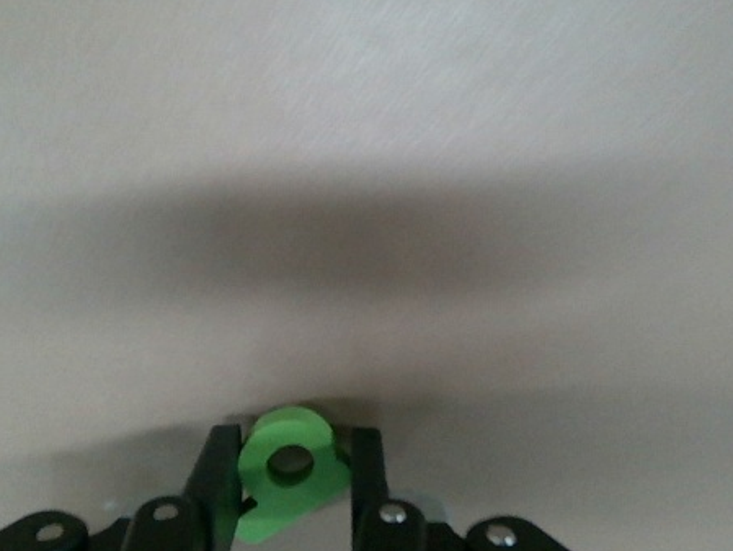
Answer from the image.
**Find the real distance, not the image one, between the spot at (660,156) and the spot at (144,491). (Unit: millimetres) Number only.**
155

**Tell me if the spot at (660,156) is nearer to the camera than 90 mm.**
no

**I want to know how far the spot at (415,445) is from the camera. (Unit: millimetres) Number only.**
164

